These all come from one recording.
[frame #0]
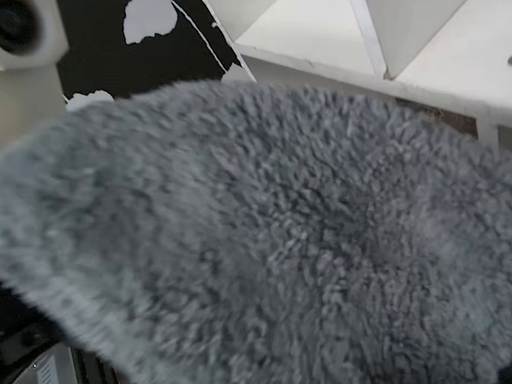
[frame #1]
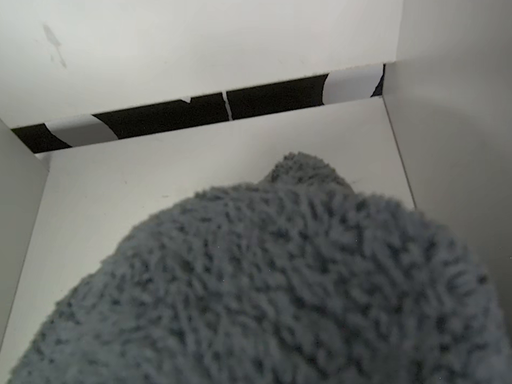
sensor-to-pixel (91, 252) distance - 7.0 inches.
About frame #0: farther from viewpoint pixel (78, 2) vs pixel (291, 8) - Pixel (78, 2).
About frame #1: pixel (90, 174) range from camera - 8.0 inches.
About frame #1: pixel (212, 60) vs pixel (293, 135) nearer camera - Pixel (212, 60).
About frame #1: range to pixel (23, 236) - 7.4 inches.
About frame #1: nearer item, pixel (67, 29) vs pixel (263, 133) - Pixel (67, 29).
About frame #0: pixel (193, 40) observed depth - 25.2 inches.
